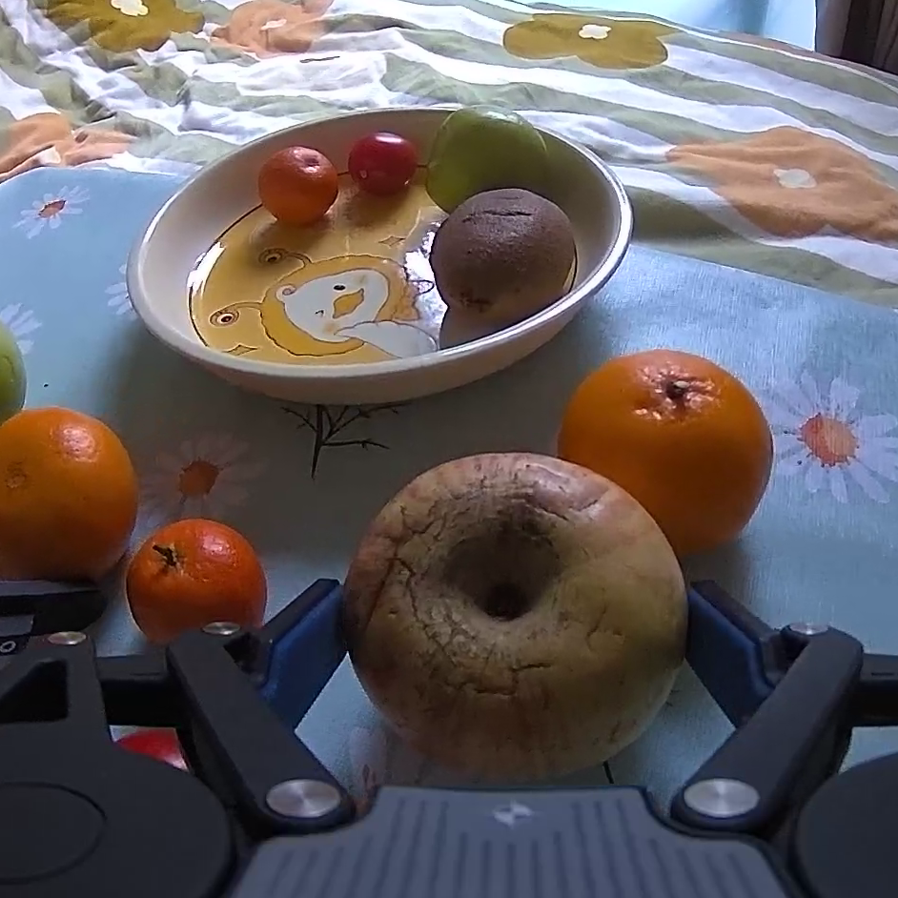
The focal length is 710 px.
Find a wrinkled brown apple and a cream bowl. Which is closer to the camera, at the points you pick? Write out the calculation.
Wrinkled brown apple: at (514, 602), depth ≈ 11.9 cm
Cream bowl: at (217, 196), depth ≈ 30.0 cm
Comparison: 11.9 < 30.0
Answer: wrinkled brown apple
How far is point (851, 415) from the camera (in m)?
0.238
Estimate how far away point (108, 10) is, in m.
0.972
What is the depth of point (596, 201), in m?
0.278
